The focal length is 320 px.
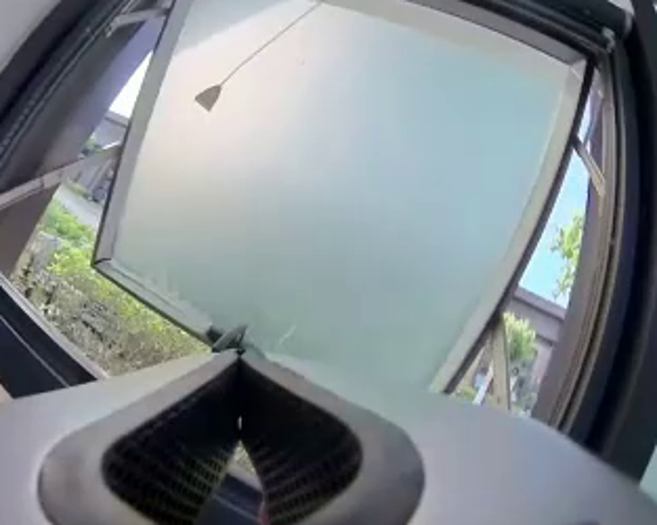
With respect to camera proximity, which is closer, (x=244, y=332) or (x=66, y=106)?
(x=66, y=106)

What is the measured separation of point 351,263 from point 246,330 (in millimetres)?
256

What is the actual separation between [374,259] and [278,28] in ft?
1.561

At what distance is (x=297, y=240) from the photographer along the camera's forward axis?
59.5cm

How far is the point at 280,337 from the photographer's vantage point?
64.2 centimetres

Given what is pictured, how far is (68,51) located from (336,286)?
624mm

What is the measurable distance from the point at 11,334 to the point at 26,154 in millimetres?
305

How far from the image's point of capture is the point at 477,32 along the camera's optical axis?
18.63 inches

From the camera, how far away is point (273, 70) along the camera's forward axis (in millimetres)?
523

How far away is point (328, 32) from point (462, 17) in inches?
9.70

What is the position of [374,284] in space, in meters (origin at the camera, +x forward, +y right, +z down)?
(0.595, 0.083, 0.040)

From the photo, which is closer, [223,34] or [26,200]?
[26,200]

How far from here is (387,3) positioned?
473 millimetres

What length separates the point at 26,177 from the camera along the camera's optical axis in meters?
0.375

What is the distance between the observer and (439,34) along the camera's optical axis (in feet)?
1.578

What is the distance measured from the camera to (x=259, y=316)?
0.640m

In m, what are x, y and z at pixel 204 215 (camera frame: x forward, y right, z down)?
(0.608, -0.250, -0.092)

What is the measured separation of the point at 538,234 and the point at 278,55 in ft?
1.821

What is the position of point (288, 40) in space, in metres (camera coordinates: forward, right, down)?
(0.506, -0.057, -0.414)

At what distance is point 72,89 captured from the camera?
0.369 metres
